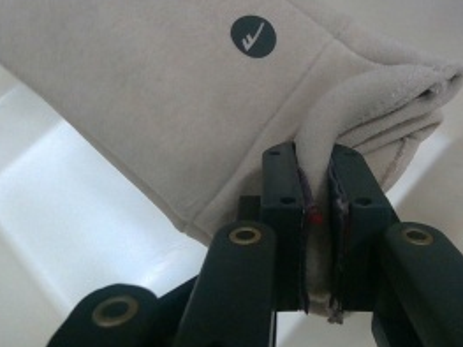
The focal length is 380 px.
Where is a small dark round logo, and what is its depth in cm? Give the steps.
Location: (252, 32)
Opposite edges: (231, 36), (275, 36)
Span in pixels = 275 - 231 = 44 px
True span ≈ 1.6 cm
Depth = focal length · true span / span in pixels = 380 · 1.6 / 44 = 13.8 cm
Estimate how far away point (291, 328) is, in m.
0.18
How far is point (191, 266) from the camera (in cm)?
19.3
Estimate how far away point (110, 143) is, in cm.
12.5
